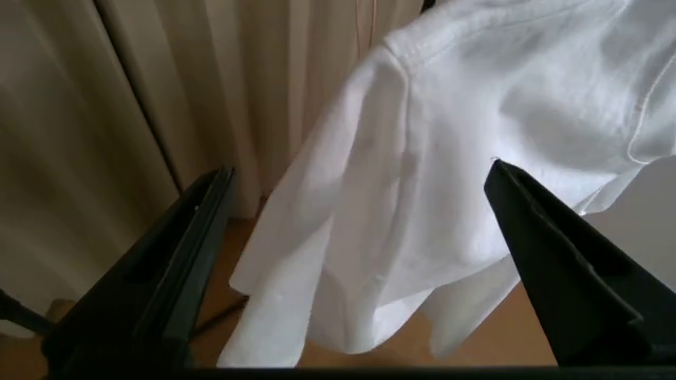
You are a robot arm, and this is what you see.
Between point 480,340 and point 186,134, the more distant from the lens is point 480,340.
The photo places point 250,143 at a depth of 43.4 inches.
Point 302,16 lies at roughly 34.5 inches from the camera.
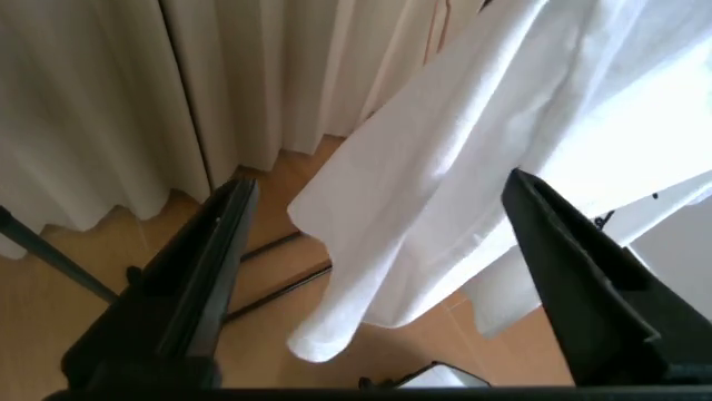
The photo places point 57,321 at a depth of 41.0 inches.
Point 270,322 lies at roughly 45.6 inches from the camera.
